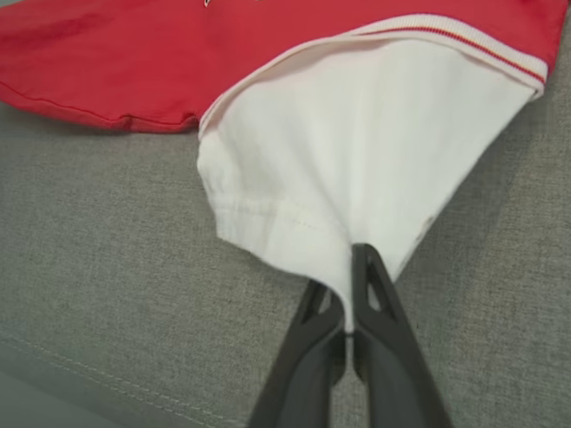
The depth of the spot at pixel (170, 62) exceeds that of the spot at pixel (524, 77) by 0.118 m.
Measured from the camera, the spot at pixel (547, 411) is 0.120 m away.
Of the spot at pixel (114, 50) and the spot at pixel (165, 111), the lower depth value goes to the spot at pixel (165, 111).
